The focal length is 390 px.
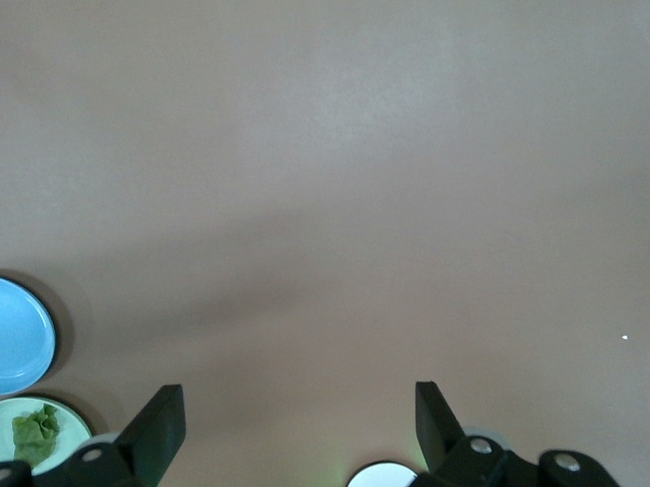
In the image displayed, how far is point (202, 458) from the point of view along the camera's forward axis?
0.691 m

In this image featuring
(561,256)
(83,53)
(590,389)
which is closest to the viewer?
(83,53)

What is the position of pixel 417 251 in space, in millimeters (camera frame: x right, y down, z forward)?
(145, 10, 630)

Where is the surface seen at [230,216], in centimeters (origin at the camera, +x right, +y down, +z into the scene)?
(-14.9, -4.4, 60.2)

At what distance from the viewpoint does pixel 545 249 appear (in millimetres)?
640

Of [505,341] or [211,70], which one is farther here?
[505,341]

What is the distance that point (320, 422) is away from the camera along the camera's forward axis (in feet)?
2.260

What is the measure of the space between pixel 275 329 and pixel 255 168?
0.853 ft

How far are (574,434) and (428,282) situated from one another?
422 millimetres

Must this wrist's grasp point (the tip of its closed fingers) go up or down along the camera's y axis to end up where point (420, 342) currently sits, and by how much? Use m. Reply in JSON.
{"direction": "down", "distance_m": 0.105}

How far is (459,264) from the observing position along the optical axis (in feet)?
2.093

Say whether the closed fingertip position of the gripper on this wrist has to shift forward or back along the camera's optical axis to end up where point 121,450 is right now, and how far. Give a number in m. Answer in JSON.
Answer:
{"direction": "back", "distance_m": 0.053}

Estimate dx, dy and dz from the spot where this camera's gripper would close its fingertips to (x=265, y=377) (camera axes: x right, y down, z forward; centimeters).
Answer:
(-9.4, 16.5, 50.0)

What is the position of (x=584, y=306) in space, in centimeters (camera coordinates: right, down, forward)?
(44.0, 10.6, 66.6)

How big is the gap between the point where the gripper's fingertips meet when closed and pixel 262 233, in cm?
46.2

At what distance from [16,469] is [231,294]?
538 mm

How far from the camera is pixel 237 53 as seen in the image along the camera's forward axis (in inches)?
21.75

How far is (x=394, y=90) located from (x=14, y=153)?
56.1 cm

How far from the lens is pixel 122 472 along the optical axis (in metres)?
0.097

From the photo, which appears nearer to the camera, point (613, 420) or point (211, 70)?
point (211, 70)

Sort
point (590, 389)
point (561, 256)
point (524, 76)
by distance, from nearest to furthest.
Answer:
1. point (524, 76)
2. point (561, 256)
3. point (590, 389)

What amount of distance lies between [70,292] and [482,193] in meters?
0.668

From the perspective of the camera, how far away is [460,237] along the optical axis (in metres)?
0.628

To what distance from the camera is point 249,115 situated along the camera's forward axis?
0.571 meters

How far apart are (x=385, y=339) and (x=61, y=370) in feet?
1.768

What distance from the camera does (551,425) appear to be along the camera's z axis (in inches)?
28.16
